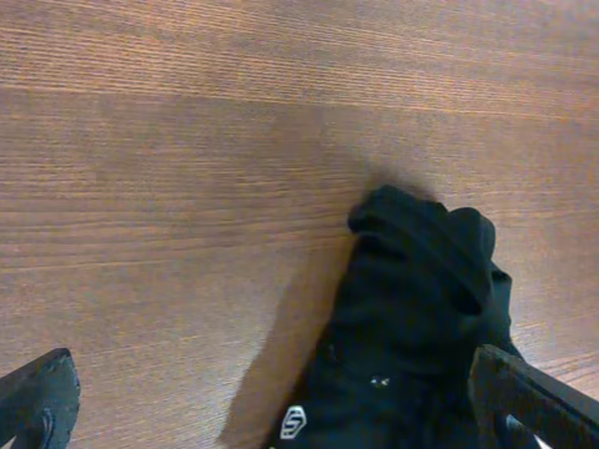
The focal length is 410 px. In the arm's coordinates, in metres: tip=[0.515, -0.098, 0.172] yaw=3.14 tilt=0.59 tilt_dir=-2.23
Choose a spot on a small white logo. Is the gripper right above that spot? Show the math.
Small white logo: at (293, 423)
Where the gripper would land: (170, 275)
Offset right in the picture ~ 0.083 m
Offset up in the picture ~ -0.106 m
Picture right, in the arm's axes = (cos(yaw), sin(yaw)) = (cos(3.14), sin(3.14)) = (-1.000, 0.002)
Picture up, in the arm's axes = (-sin(yaw), cos(yaw)) = (-0.002, -1.000)
Move = offset right * picture right + offset up * picture up = 0.083 * (-1.000, 0.002) + (-0.106) * (-0.002, -1.000) = (-0.083, 0.106) m
Target = tip + move = (0.515, -0.098) + (-0.083, 0.106) = (0.432, 0.008) m
Length of the move = sqrt((-0.083)**2 + 0.106**2) = 0.135 m
Lined up (within 0.02 m)? 0.135 >= 0.02, so no
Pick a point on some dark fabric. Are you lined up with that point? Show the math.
Dark fabric: at (421, 303)
Where the gripper would land: (170, 275)
Offset right in the picture ~ 0.172 m
Offset up in the picture ~ -0.024 m
Picture right, in the arm's axes = (cos(yaw), sin(yaw)) = (cos(3.14), sin(3.14)) = (-1.000, 0.002)
Picture up, in the arm's axes = (-sin(yaw), cos(yaw)) = (-0.002, -1.000)
Move = offset right * picture right + offset up * picture up = 0.172 * (-1.000, 0.002) + (-0.024) * (-0.002, -1.000) = (-0.172, 0.024) m
Target = tip + move = (0.515, -0.098) + (-0.172, 0.024) = (0.343, -0.074) m
Length of the move = sqrt((-0.172)**2 + 0.024**2) = 0.174 m
Lined up (within 0.02 m)? 0.174 >= 0.02, so no
